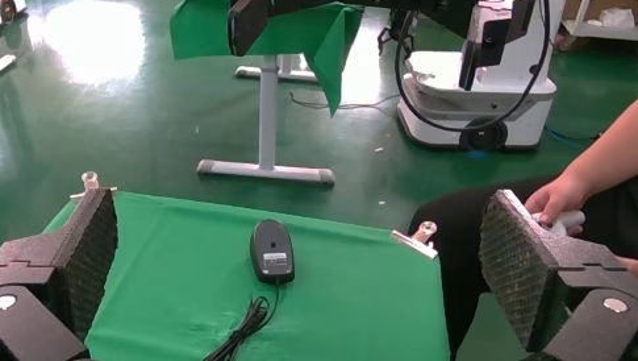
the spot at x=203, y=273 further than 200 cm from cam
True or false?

False.

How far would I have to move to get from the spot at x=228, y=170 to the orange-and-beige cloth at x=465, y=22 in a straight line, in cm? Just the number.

No orange-and-beige cloth in view.

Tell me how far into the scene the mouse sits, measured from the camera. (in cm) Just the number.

85

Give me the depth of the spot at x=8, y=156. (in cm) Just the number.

263

